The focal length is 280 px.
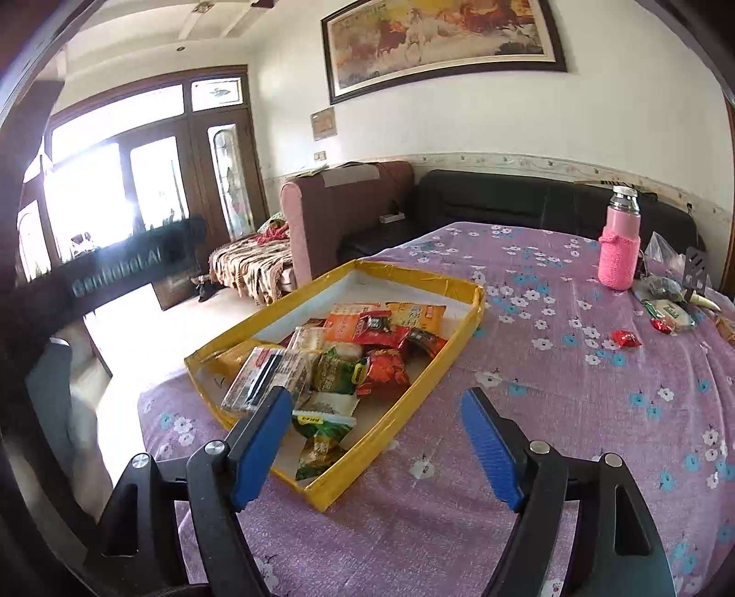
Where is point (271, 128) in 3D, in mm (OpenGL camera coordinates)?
(-1179, 2143, -2557)

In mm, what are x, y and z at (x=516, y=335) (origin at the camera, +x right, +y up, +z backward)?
(176, -24, -321)

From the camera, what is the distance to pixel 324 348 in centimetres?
30.7

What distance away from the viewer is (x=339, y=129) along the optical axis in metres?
2.10

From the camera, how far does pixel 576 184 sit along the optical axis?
3.716 feet

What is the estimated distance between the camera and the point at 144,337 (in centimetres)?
199.7

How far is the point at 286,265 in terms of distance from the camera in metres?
1.73

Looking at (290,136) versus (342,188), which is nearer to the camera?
(342,188)

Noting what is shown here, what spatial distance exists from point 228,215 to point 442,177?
249.7 cm

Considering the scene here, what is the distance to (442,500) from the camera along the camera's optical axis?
0.552 ft

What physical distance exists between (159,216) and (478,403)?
3303mm

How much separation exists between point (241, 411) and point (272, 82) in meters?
3.50

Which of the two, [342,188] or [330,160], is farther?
[330,160]

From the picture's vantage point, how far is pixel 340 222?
4.981 feet

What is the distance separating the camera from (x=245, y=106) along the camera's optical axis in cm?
244.4

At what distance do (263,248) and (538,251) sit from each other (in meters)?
2.13

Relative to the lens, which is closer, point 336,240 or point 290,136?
point 336,240

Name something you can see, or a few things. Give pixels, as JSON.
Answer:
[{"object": "pink bottle", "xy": [620, 248]}, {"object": "loose red candy", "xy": [627, 339]}]
